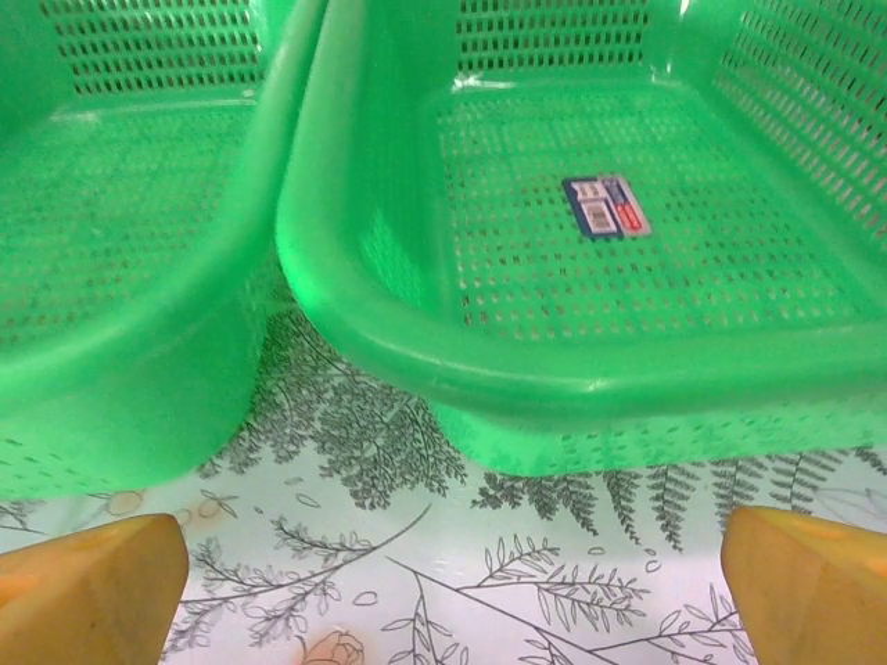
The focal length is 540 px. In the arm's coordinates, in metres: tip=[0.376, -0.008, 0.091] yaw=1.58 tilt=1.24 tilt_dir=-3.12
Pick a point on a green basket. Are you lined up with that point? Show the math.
Green basket: at (476, 304)
Going straight down, the gripper lands at: (463, 663)
Error right in the picture ≈ 0.009 m
Error up in the picture ≈ 0.137 m
Picture right, in the arm's axes = (cos(yaw), sin(yaw)) = (cos(1.58), sin(1.58)) = (-0.009, 1.000)
Picture up, in the arm's axes = (-sin(yaw), cos(yaw)) = (-1.000, -0.009)
Move = error right × picture right + error up × picture up = 0.009 × (-0.009, 1.000) + 0.137 × (-1.000, -0.009) = (-0.137, 0.008) m
Target = tip + move = (0.376, -0.008) + (-0.137, 0.008) = (0.239, 0.000) m
Distance to move = √((-0.137)² + 0.008²) = 0.137 m
Lined up (within 0.02 m)? 0.137 ≥ 0.02, so no
